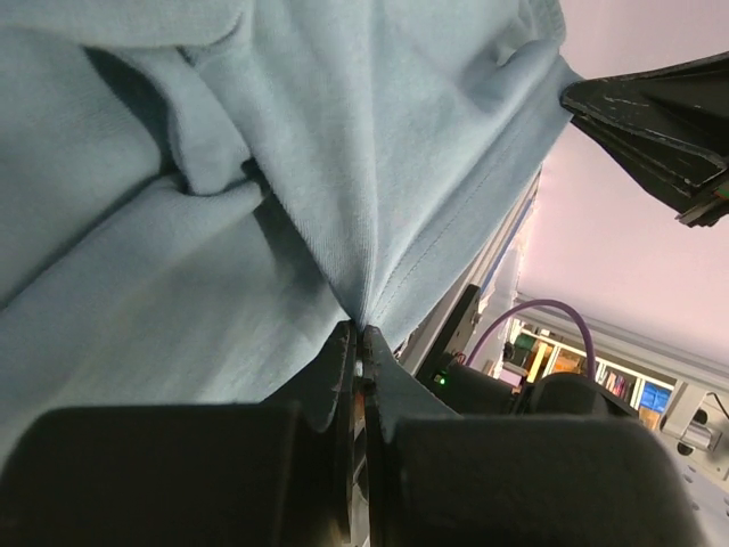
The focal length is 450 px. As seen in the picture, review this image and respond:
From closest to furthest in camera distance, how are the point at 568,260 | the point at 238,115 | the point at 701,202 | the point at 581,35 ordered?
the point at 238,115
the point at 701,202
the point at 581,35
the point at 568,260

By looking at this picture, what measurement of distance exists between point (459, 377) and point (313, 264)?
23.2 centimetres

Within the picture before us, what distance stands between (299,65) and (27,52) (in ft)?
0.186

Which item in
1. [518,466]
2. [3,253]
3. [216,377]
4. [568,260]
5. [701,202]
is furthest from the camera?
[568,260]

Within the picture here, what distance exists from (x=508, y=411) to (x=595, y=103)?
0.711 feet

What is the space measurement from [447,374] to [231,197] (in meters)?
0.285

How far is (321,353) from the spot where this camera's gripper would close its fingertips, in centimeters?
3.7

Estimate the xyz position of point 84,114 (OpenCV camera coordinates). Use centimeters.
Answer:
(-5.2, -3.0, 8.2)

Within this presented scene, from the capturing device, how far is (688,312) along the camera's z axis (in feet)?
1.875

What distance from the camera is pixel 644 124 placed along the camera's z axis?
0.210 meters

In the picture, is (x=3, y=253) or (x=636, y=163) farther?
(x=636, y=163)

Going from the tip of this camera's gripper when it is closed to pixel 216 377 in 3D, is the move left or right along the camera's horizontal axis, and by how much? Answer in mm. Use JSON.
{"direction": "left", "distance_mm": 45}

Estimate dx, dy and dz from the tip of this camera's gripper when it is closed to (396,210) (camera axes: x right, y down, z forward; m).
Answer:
(0.013, -0.043, 0.006)

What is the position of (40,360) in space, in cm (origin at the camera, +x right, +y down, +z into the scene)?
(-6.4, 1.6, 8.6)

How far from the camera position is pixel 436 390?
0.349 metres

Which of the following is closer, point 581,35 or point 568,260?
point 581,35

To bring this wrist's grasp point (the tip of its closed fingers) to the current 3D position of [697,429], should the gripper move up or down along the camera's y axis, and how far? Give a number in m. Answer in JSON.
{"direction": "down", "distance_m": 0.240}

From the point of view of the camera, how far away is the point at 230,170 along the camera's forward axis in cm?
10.6

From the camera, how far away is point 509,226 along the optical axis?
0.467 metres

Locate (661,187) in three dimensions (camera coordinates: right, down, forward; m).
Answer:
(0.153, -0.047, 0.228)

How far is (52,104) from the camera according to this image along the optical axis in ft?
0.252

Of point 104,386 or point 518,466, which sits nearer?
point 518,466

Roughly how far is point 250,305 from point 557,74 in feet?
0.650

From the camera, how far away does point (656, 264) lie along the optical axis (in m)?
0.547

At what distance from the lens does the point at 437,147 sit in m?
0.166

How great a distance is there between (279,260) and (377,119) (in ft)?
0.185

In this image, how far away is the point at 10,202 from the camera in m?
0.076
